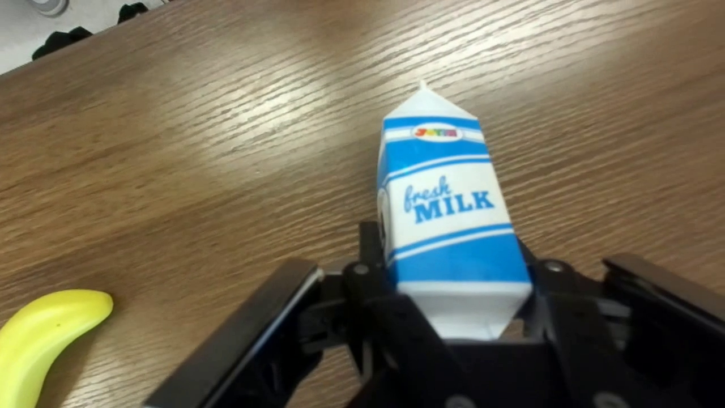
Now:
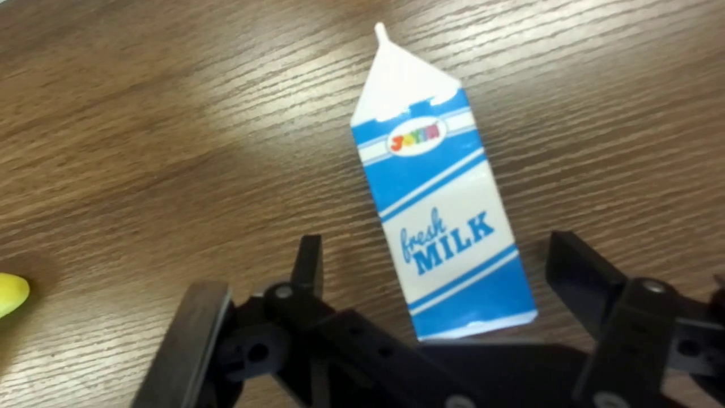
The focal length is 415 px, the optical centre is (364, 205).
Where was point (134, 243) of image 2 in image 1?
[213, 254]
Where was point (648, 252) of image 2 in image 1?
[651, 235]
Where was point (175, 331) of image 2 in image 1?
on the gripper
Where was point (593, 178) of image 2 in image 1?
[605, 179]
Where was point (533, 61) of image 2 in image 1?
[553, 88]
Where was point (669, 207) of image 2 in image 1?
[664, 199]
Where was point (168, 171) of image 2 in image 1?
[243, 189]
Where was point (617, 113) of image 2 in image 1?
[620, 127]
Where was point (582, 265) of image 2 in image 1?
on the gripper
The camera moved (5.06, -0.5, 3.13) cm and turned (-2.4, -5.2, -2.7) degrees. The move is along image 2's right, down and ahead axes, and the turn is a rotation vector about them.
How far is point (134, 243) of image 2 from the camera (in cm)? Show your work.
Same point in image 1: (213, 254)
Lens distortion: small
With the camera's turn undone = (213, 254) rotated by (2.4, 5.2, 2.7) degrees = (253, 229)
Disparity in x = 253 - 134 = 119 px
Pixels from centre = 253 - 364 = -111 px
Depth = (focal length · move right - pixels from centre · move ahead) / disparity = (415 · 5.06 - (-111) · 3.13) / 119 = (2099.9 - (-347.43)) / 119 = 2447.33 / 119 = 20.6 cm
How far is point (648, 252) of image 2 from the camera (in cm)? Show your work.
Same point in image 1: (651, 235)
Lens distortion: small
With the camera's turn undone = (651, 235) rotated by (2.4, 5.2, 2.7) degrees = (708, 234)
Disparity in x = 708 - 648 = 60 px
Pixels from centre = 708 - 364 = 344 px
Depth = (focal length · move right - pixels from centre · move ahead) / disparity = (415 · 5.06 - 344 · 3.13) / 60 = (2099.9 - 1076.72) / 60 = 1023.18 / 60 = 17.1 cm
